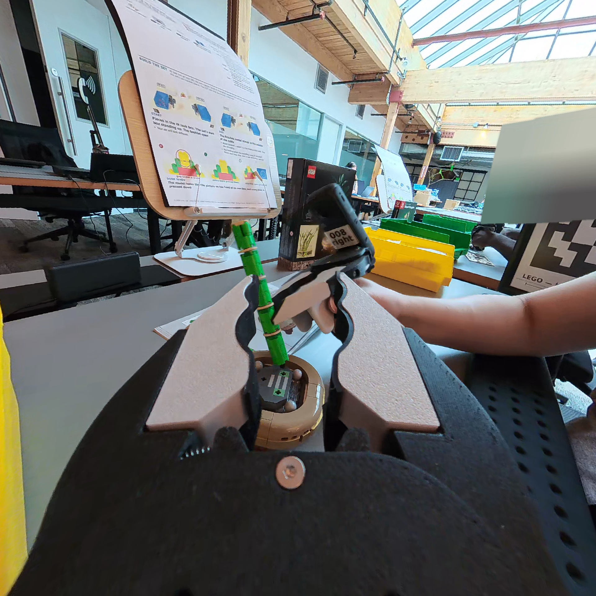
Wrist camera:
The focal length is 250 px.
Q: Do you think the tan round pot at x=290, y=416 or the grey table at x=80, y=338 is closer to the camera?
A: tan round pot
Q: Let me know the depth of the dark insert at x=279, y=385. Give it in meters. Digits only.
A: 0.226
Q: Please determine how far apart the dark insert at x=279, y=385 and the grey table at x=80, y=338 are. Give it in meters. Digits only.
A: 0.276
